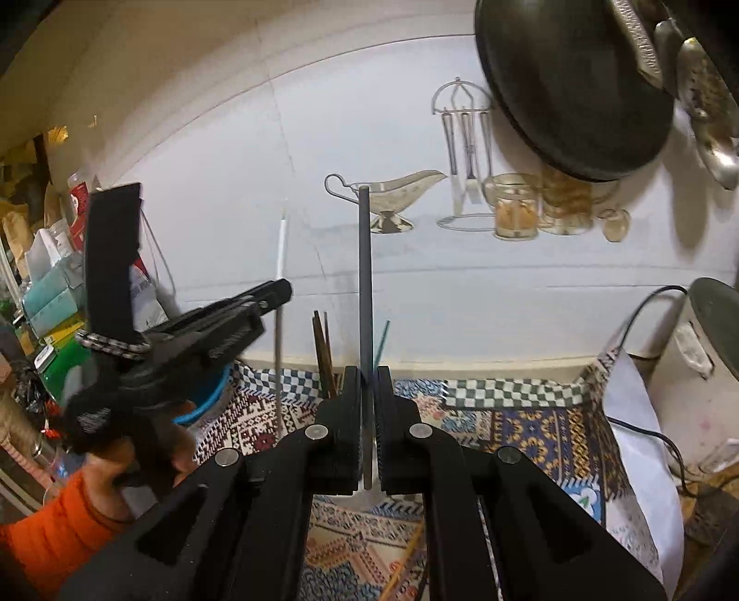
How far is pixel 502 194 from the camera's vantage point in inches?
10.09

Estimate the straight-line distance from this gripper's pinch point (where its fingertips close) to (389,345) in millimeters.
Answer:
296

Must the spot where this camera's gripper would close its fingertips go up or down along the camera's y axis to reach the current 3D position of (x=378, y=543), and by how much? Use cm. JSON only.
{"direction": "down", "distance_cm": 23.8}

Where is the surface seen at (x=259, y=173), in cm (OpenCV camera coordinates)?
(-12.5, -16.2, 30.9)

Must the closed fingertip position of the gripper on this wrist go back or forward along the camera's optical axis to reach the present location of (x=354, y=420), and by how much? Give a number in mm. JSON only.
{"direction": "back", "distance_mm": 45}

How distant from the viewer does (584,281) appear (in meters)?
0.277

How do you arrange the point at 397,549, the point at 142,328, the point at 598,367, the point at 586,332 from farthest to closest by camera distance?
the point at 142,328 → the point at 586,332 → the point at 598,367 → the point at 397,549

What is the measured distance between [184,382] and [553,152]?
306 millimetres

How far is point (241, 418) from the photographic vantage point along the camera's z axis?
443mm

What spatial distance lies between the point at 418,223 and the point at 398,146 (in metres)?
0.087

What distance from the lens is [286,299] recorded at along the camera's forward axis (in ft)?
0.692

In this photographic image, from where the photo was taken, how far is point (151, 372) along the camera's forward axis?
0.288 ft

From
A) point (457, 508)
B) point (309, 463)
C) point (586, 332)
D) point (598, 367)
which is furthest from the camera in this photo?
point (586, 332)

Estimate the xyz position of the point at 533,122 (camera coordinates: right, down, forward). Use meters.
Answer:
(0.141, -0.150, 0.166)

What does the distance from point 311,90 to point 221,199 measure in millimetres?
193

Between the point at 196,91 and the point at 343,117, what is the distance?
8.48 inches

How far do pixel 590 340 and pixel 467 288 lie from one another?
221 millimetres

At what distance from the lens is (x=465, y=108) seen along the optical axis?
0.705ft

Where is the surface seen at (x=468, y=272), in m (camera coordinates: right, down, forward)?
(0.127, -0.039, 0.321)

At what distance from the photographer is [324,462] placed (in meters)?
0.069

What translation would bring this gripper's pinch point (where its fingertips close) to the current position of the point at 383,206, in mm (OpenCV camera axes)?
(24, -146, 172)

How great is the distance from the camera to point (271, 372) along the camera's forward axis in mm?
492

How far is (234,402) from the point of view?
0.478 meters

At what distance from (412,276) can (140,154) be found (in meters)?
0.484

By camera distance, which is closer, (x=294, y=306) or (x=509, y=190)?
(x=509, y=190)

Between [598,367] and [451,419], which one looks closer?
[598,367]

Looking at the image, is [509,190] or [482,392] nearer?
[509,190]
